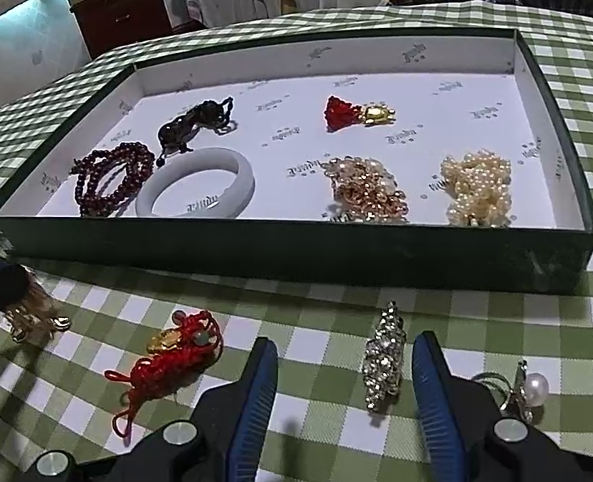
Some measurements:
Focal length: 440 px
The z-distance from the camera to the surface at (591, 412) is 4.5 in.
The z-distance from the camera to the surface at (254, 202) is 9.1 in.
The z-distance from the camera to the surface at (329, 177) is 8.9 in.
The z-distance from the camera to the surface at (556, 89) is 10.3 in.
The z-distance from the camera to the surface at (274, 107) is 12.0 in.
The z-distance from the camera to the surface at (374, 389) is 5.6 in.
